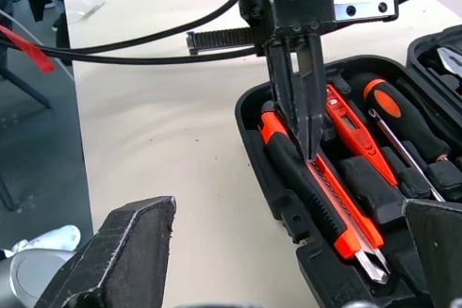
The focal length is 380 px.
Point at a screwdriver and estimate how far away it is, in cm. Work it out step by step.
Pixel: (312, 181)
Edges: (307, 209), (340, 185)
Size in the image = √((340 - 307)² + (209 - 185)²) = 41 px
Physical size ≈ 2.6 cm
Distance from the camera = focal length · physical size / size in the image = 380 · 2.6 / 41 = 24.1 cm
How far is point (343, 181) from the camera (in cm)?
23.7
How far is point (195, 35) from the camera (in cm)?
24.3
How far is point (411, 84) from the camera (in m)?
0.28
